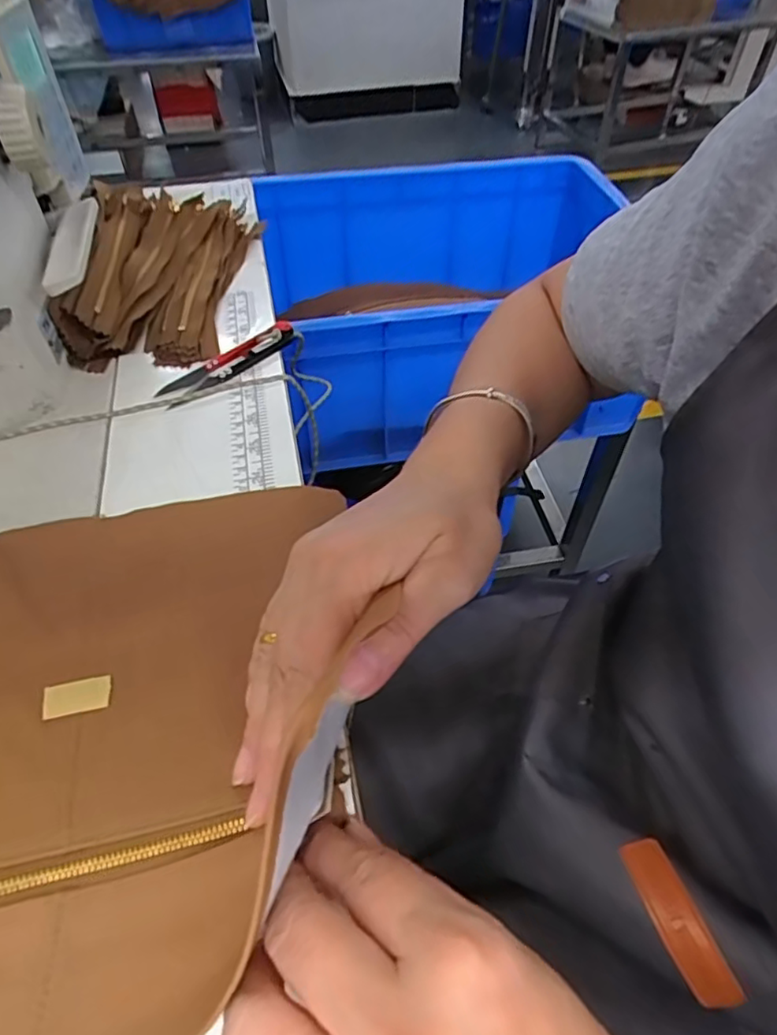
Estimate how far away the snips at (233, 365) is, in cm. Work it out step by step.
Endpoints: (158, 398), (291, 324)
Actual size ~ 10.4 cm
Apparent size = sqrt((291 - 158)**2 + (398 - 324)**2) = 152 px
Focal length ~ 600 px
Depth = focal length * actual size / apparent size = 600 * 10.4 / 152 = 41.1 cm
